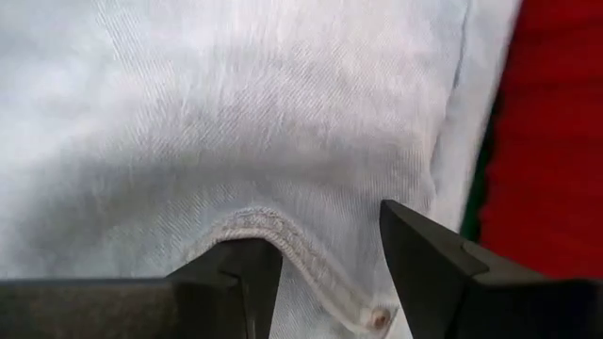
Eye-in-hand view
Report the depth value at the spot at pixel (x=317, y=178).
110 mm
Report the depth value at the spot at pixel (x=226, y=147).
101 mm
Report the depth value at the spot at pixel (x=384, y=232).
100 mm
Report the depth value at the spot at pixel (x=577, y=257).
176 mm
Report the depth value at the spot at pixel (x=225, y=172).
102 mm
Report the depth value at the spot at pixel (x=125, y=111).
96 mm
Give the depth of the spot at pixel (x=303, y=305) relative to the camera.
112 mm
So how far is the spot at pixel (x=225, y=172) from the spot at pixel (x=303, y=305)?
56 mm
